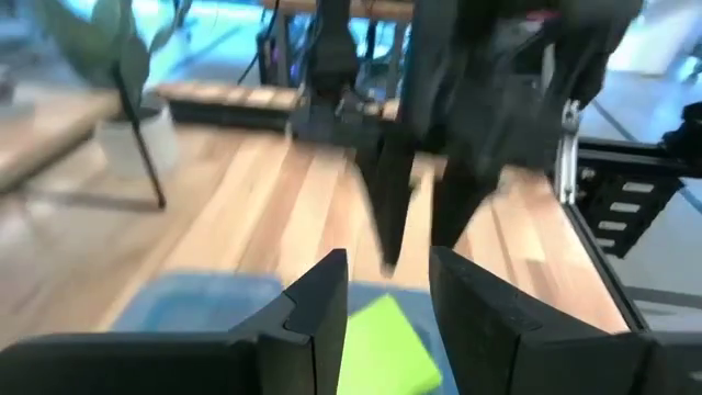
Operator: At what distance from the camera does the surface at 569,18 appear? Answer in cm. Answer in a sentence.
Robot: From the viewpoint of this photo, the surface at 569,18 is 15.3 centimeters away.
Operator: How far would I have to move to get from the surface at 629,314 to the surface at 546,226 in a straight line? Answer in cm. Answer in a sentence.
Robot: The Euclidean distance from the surface at 629,314 to the surface at 546,226 measures 13.6 centimeters.
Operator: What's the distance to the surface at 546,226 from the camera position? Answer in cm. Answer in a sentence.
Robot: In camera coordinates, the surface at 546,226 has a depth of 46.6 centimeters.
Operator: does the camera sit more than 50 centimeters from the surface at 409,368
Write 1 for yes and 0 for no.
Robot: 0
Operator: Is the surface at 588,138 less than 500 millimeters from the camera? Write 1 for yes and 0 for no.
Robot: 0
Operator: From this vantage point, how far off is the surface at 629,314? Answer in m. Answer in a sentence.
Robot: The estimated depth of the surface at 629,314 from the camera is 0.362 meters.
